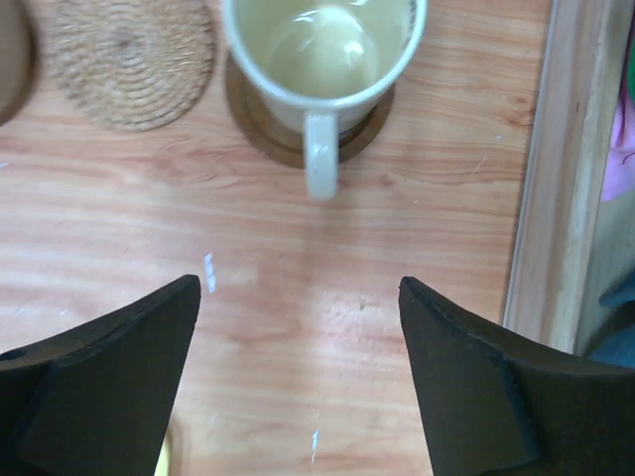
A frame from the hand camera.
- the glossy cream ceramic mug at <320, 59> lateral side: right
